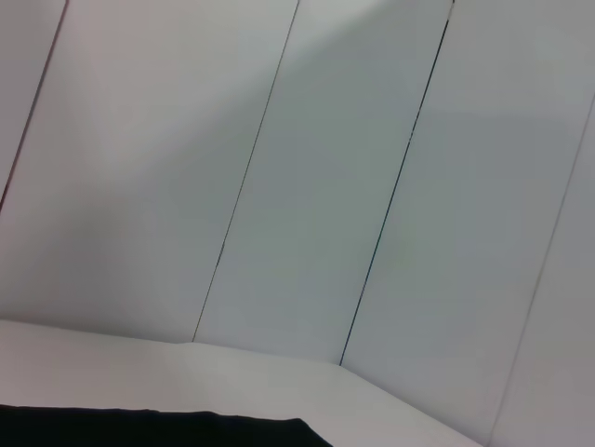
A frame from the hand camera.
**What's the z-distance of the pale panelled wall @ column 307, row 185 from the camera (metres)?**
Its depth is about 1.186 metres.

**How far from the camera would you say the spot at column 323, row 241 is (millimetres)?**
Roughly 1240 millimetres.

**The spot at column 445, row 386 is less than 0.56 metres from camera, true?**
Nope

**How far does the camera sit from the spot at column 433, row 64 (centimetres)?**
Depth: 132.0 centimetres.

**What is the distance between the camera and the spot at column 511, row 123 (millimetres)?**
Somewhere near 1146 millimetres.

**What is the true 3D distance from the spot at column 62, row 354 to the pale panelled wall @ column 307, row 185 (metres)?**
Estimated: 0.585 metres.

